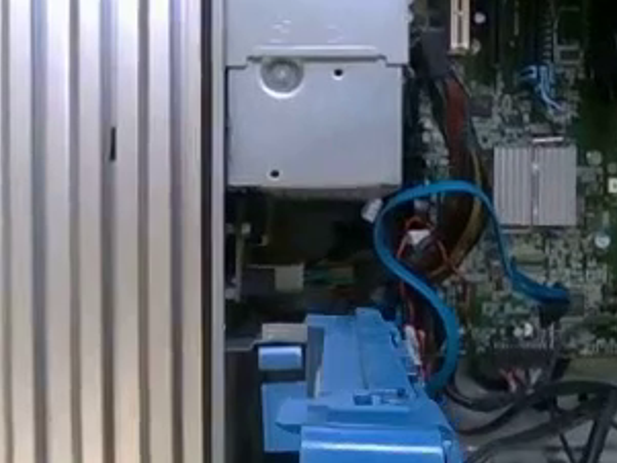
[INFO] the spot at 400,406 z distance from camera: 14.6 cm
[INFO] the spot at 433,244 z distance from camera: 38.3 cm
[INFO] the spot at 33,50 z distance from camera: 45.1 cm
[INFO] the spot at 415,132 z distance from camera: 42.1 cm
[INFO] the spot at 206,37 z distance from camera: 28.9 cm
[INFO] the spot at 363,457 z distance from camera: 11.3 cm
